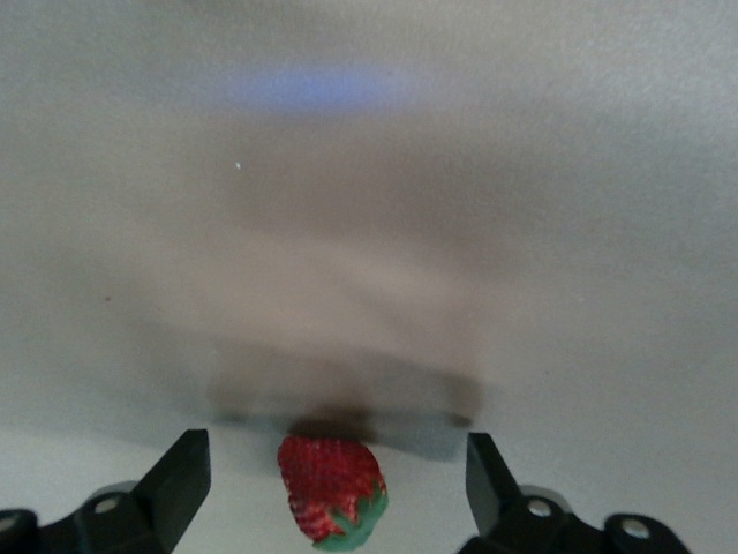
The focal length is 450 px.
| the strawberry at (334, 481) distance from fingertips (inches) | 1.3 |
